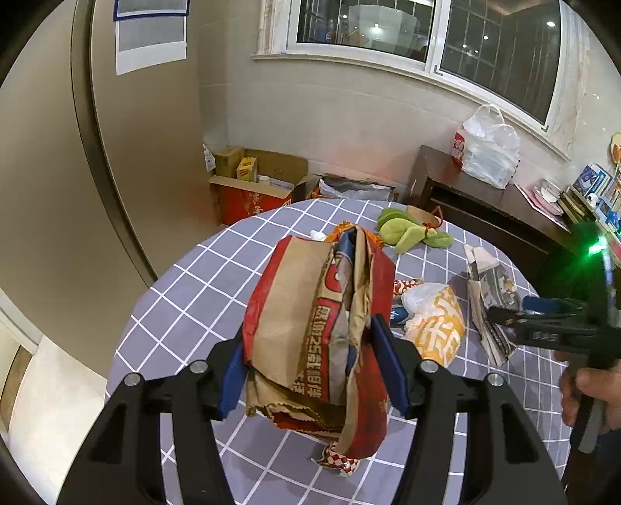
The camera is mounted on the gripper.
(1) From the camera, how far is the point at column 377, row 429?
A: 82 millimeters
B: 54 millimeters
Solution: A: 82 millimeters
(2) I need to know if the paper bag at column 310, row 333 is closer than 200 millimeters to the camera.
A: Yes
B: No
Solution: A: Yes
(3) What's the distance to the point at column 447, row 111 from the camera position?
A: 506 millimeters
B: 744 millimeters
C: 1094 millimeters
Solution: B: 744 millimeters
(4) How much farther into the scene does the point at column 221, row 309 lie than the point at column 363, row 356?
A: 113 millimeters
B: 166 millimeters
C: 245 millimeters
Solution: A: 113 millimeters
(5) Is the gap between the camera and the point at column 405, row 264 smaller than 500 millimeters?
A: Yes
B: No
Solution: A: Yes
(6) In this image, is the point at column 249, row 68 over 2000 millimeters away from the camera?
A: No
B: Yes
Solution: A: No
